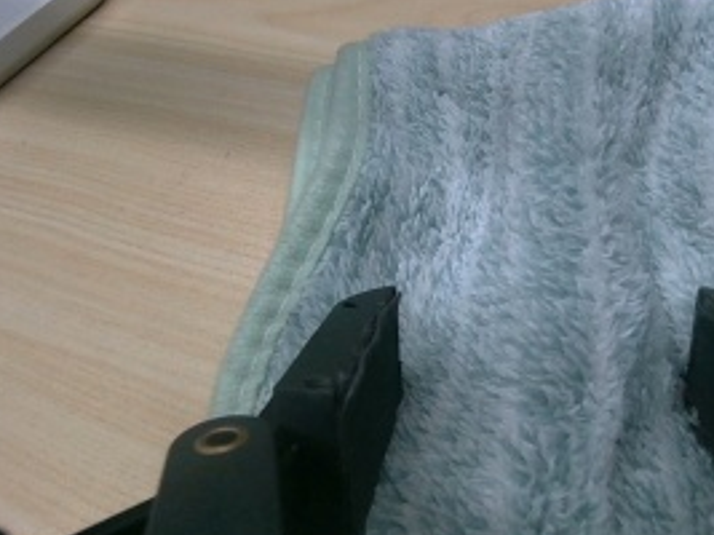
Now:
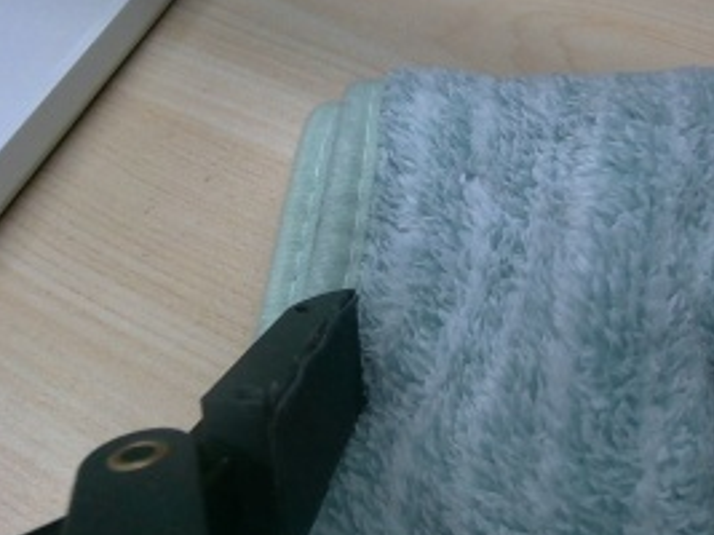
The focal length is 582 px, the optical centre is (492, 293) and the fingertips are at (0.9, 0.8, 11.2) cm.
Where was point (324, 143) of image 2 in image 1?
[324, 96]
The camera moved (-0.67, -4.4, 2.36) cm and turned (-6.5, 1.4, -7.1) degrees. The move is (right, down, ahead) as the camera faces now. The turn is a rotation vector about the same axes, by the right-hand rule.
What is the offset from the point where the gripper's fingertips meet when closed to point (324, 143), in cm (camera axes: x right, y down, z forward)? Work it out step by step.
Match in image 1: (324, 96)
Lens distortion: small
Corrected for the turn = (324, 96) rotated by (6.5, -1.4, 7.1) degrees = (331, -4)
Shift in y = -4 - 143 = -147 px
Pixels from centre = -4 - 293 = -297 px
Depth = (focal length · move down - pixels from centre · move ahead) / shift = (582 · (-4.4) - (-297) · 2.36) / (-147) = (-2560.8 - (-700.92)) / (-147) = -1859.88 / (-147) = 12.7 cm
Right of the camera = (x - centre x) · depth / focal length = (324 - 492) · 12.7 / 582 = -3.7 cm
Down from the camera = (y - centre y) · depth / focal length = (143 - 293) · 12.7 / 582 = -3.3 cm
Offset = (right, down, depth) - fingertips = (-3.7, -3.3, 12.7) - (0.9, 0.8, 11.2) = (-4.6, -4.1, 1.5) cm
Between the fingers? no
